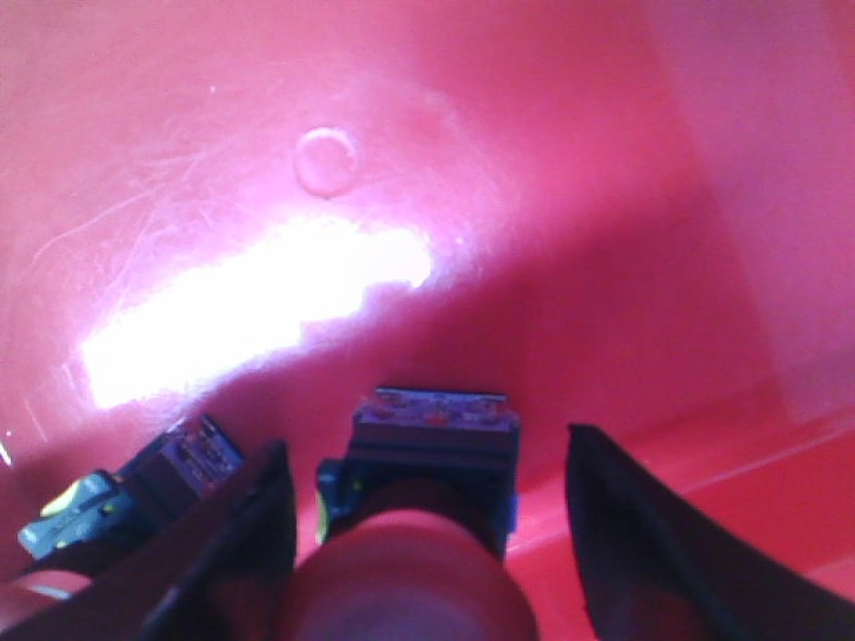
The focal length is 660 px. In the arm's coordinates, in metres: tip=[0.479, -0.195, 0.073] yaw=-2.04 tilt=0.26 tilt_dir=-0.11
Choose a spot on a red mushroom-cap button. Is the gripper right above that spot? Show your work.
Red mushroom-cap button: pixel (408, 566)
Where the gripper would land: (440, 485)
Error right in the picture ≈ -0.002 m
Error up in the picture ≈ 0.002 m
Picture right, in the arm's axes = (cos(yaw), sin(yaw)) = (cos(-2.04), sin(-2.04)) = (-0.452, -0.892)
Picture up, in the arm's axes = (-sin(yaw), cos(yaw)) = (0.892, -0.452)
Move = error right × picture right + error up × picture up = -0.002 × (-0.452, -0.892) + 0.002 × (0.892, -0.452) = (0.003, 0.001) m
Goal = tip + move = (0.479, -0.195) + (0.003, 0.001) = (0.482, -0.194) m
Length of the move = √(0.003² + 0.001²) = 0.003 m
Lined up (within 0.02 m)? 0.003 < 0.02, so yes
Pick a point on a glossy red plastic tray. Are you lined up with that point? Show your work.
Glossy red plastic tray: pixel (533, 175)
Where the gripper would land: (440, 485)
Error right in the picture ≈ 0.019 m
Error up in the picture ≈ 0.057 m
Picture right, in the arm's axes = (cos(yaw), sin(yaw)) = (cos(-2.04), sin(-2.04)) = (-0.452, -0.892)
Picture up, in the arm's axes = (-sin(yaw), cos(yaw)) = (0.892, -0.452)
Move = error right × picture right + error up × picture up = 0.019 × (-0.452, -0.892) + 0.057 × (0.892, -0.452) = (0.042, -0.043) m
Goal = tip + move = (0.479, -0.195) + (0.042, -0.043) = (0.521, -0.238) m
Length of the move = √(0.042² + (-0.043)²) = 0.060 m
Lined up (within 0.02 m)? 0.060 ≥ 0.02, so no
